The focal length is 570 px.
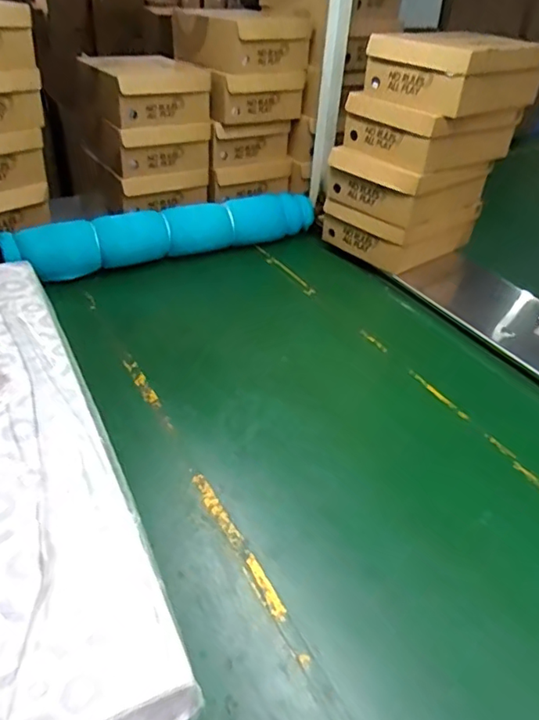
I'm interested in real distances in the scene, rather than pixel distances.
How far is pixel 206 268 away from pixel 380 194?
438 mm

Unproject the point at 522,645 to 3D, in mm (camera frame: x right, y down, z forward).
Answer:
(297, 334, 668)

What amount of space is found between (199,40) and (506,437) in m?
1.21

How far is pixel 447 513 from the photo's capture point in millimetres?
797

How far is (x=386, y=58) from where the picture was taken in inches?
46.33

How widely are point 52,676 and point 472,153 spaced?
1217 millimetres

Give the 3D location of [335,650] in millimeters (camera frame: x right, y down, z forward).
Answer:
(74, 325, 642)

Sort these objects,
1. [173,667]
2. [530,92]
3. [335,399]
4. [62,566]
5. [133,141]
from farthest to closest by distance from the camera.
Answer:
[133,141] → [530,92] → [335,399] → [62,566] → [173,667]

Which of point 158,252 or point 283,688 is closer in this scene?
point 283,688

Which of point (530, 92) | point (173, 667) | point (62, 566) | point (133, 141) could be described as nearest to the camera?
point (173, 667)

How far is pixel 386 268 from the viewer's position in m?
1.31

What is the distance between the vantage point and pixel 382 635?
0.65 metres

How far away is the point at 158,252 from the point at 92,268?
15.3 centimetres

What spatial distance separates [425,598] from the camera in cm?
69.3

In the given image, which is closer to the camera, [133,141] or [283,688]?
[283,688]

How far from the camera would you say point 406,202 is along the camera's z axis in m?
1.23

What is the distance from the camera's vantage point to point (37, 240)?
1.25 meters

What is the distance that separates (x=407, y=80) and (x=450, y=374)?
24.20 inches

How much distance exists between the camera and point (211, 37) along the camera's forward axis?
142.1 cm

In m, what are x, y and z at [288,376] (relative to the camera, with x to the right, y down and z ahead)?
(0.035, 0.030, 1.055)

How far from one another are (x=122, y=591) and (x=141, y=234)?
91.3 cm

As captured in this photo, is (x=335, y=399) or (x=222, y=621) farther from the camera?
(x=335, y=399)

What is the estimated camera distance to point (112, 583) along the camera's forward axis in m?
0.58
